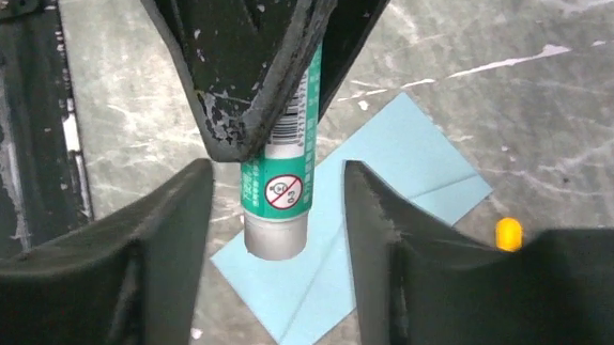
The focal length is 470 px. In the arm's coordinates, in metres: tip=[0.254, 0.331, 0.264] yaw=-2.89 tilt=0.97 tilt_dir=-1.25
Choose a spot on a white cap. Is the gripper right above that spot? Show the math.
White cap: at (274, 236)
Where the gripper would land: (279, 170)
Gap right in the image ≈ 0.002 m
Gap up in the image ≈ -0.016 m
Image right, in the arm's axes = (cos(yaw), sin(yaw)) = (cos(-2.89), sin(-2.89)) = (-0.969, -0.249)
Image up, in the arm's axes = (-sin(yaw), cos(yaw)) = (0.249, -0.969)
Move = gap right · image right + gap up · image up = 0.002 · (-0.969, -0.249) + (-0.016) · (0.249, -0.969) = (-0.006, 0.015) m
Target = tip + move = (0.254, 0.331) + (-0.006, 0.015) = (0.248, 0.346) m
Length of the move = √((-0.006)² + 0.015²) = 0.016 m
Lined up (within 0.02 m)? 0.016 < 0.02, so yes
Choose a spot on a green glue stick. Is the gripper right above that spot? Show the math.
Green glue stick: at (277, 175)
Where the gripper would land: (279, 170)
Gap right in the image ≈ 0.004 m
Gap up in the image ≈ 0.000 m
Image right, in the arm's axes = (cos(yaw), sin(yaw)) = (cos(-2.89), sin(-2.89)) = (-0.969, -0.249)
Image up, in the arm's axes = (-sin(yaw), cos(yaw)) = (0.249, -0.969)
Move = gap right · image right + gap up · image up = 0.004 · (-0.969, -0.249) + 0.000 · (0.249, -0.969) = (-0.004, -0.001) m
Target = tip + move = (0.254, 0.331) + (-0.004, -0.001) = (0.250, 0.330) m
Length of the move = √((-0.004)² + (-0.001)²) = 0.004 m
Lined up (within 0.02 m)? 0.004 < 0.02, so yes
